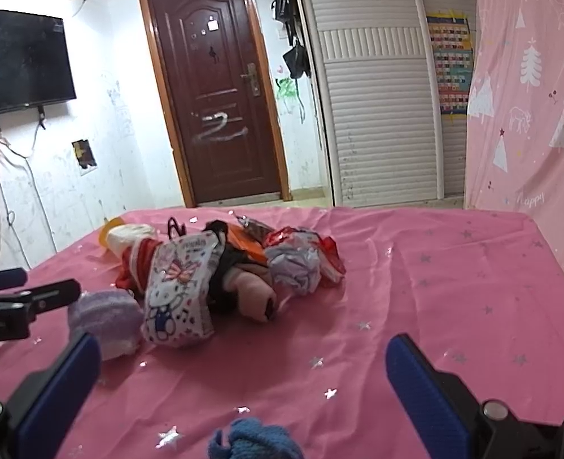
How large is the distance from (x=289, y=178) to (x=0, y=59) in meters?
2.246

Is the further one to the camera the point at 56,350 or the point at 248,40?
the point at 248,40

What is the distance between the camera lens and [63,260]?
38.7 cm

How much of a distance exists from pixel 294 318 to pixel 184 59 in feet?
9.138

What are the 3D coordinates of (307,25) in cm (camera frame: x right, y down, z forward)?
(18.0, -120.9, 181.1)

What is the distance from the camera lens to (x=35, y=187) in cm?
141.1

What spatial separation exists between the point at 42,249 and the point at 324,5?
2.077 m

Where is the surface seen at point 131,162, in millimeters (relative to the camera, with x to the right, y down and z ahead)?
(-1183, -546, 2555)

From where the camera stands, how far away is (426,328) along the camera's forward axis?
20.3 centimetres

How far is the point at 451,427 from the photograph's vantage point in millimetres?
66

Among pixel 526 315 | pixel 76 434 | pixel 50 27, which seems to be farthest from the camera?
pixel 50 27

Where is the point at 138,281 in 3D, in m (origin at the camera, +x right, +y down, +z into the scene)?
(-0.119, 0.043, 0.272)

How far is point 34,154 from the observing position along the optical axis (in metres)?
1.416

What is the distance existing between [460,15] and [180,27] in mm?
2099

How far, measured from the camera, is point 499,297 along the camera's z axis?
0.701ft

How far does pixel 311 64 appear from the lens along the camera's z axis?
1.918m

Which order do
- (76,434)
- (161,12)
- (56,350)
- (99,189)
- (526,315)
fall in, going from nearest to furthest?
1. (76,434)
2. (526,315)
3. (56,350)
4. (99,189)
5. (161,12)

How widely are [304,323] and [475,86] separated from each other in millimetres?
1690

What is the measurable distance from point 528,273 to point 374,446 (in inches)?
7.70

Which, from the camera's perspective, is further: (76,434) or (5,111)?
(5,111)

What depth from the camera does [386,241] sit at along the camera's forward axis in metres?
0.318

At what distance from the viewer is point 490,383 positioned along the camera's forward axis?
0.490ft

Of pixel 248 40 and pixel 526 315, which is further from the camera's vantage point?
pixel 248 40
